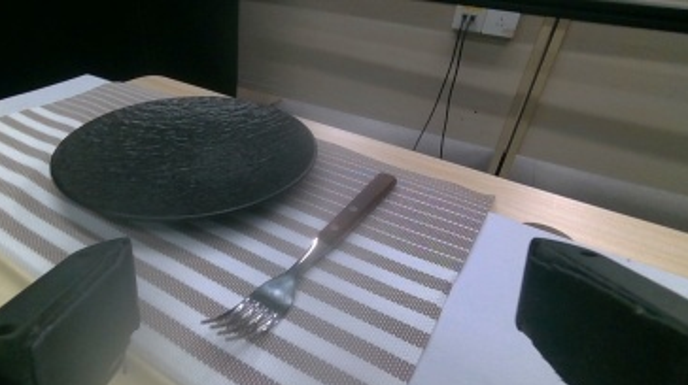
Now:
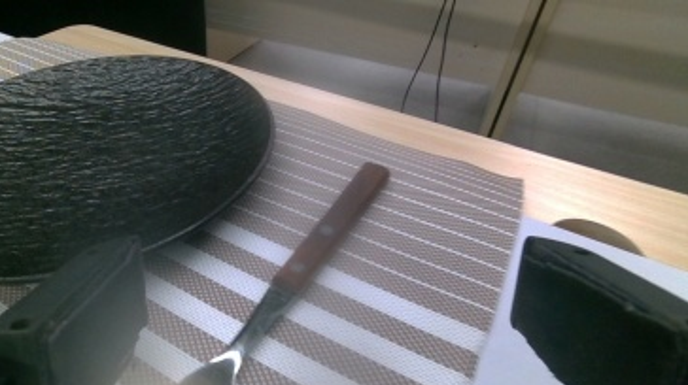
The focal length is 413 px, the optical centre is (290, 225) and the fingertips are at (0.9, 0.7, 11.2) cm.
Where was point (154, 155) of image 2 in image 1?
[229, 161]
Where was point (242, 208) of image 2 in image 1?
[293, 197]
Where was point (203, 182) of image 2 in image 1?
[265, 178]
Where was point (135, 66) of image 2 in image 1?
[211, 104]
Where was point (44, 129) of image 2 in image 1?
[150, 141]
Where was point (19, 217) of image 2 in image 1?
[144, 192]
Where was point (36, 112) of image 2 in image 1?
[143, 130]
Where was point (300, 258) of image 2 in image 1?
[336, 222]
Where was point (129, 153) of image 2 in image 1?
[211, 160]
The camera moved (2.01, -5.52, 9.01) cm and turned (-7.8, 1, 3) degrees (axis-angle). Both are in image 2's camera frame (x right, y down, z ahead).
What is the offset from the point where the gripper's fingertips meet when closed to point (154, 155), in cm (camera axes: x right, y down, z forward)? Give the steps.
Match in image 1: (229, 161)
Lens distortion: small
Without the rotation = (229, 161) rotated by (7.8, -1, -3) degrees = (215, 105)
Parallax in x = 215 - 154 = 61 px
Pixels from centre = 215 - 290 = -75 px
Depth = (focal length * move right - pixels from centre * move ahead) / parallax = (413 * 2.01 - (-75) * 9.01) / 61 = (830.13 - (-675.75)) / 61 = 1505.88 / 61 = 24.7 cm
Right of the camera = (x - centre x) * depth / focal length = (154 - 290) * 24.7 / 413 = -8.1 cm
Down from the camera = (y - centre y) * depth / focal length = (155 - 225) * 24.7 / 413 = -4.2 cm
From the fingertips = (right, down, depth) - fingertips = (-8.1, -4.2, 24.7) - (0.9, 0.7, 11.2) = (-9.0, -4.9, 13.5) cm
Would the fingertips close on that exact spot? no
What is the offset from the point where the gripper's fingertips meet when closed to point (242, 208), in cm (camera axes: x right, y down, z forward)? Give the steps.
Match in image 1: (293, 197)
Lens distortion: small
Without the rotation = (293, 197) rotated by (7.8, -1, -3) degrees = (283, 140)
Parallax in y = 140 - 208 = -68 px
Pixels from centre = 140 - 225 = -85 px
Depth = (focal length * move down - pixels from centre * move ahead) / parallax = (413 * (-5.52) - (-85) * 9.01) / (-68) = (-2279.76 - (-765.85)) / (-68) = -1513.91 / (-68) = 22.3 cm
Right of the camera = (x - centre x) * depth / focal length = (242 - 290) * 22.3 / 413 = -2.6 cm
Down from the camera = (y - centre y) * depth / focal length = (208 - 225) * 22.3 / 413 = -0.9 cm
From the fingertips = (right, down, depth) - fingertips = (-2.6, -0.9, 22.3) - (0.9, 0.7, 11.2) = (-3.5, -1.6, 11.1) cm
Would the fingertips close on that exact spot? no
